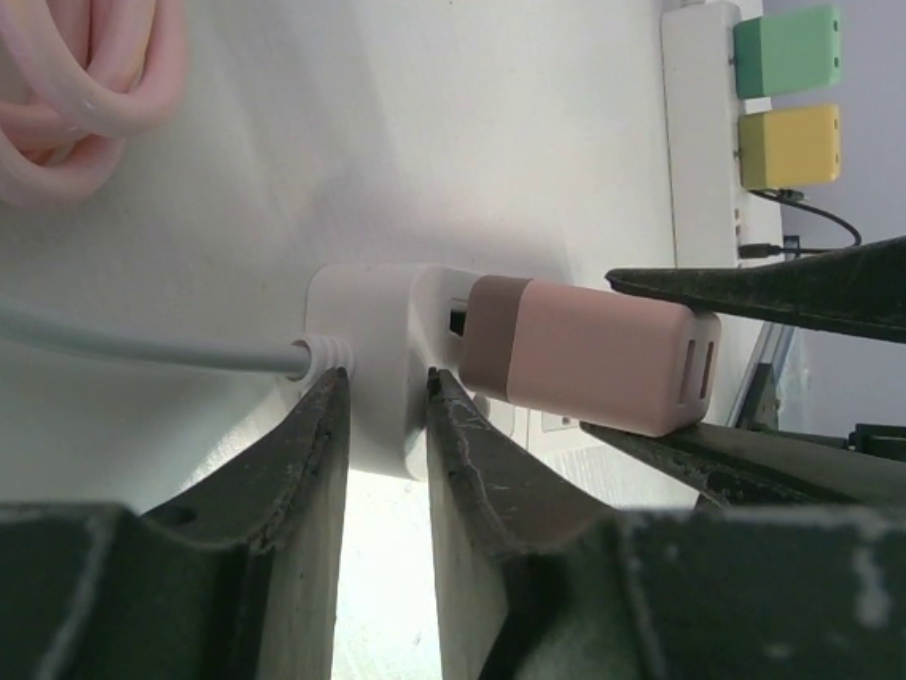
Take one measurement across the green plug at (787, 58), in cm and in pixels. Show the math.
Actual span ≈ 3.9 cm
Edges: (781, 14), (793, 92)
Span in the image = √((793 − 781)² + (92 − 14)²) = 79 px
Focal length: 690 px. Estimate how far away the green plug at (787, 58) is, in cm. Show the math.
Depth = focal length × actual span / span in the image = 690 × 3.9 / 79 = 34.1 cm
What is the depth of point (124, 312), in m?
0.12
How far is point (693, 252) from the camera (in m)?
0.38
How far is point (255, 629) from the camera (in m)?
0.05
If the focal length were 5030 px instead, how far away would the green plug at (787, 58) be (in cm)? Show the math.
Depth = focal length × actual span / span in the image = 5030 × 3.9 / 79 = 248.3 cm
